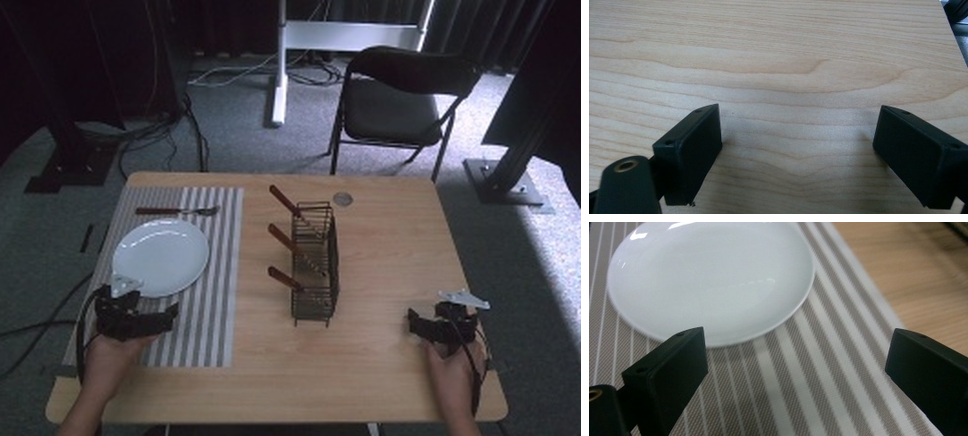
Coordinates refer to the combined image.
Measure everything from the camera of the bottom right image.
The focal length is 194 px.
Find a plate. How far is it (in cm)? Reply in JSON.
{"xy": [710, 275], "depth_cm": 20.7}
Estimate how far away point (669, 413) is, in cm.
6.4
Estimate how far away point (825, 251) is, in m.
0.242
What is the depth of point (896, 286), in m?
0.222
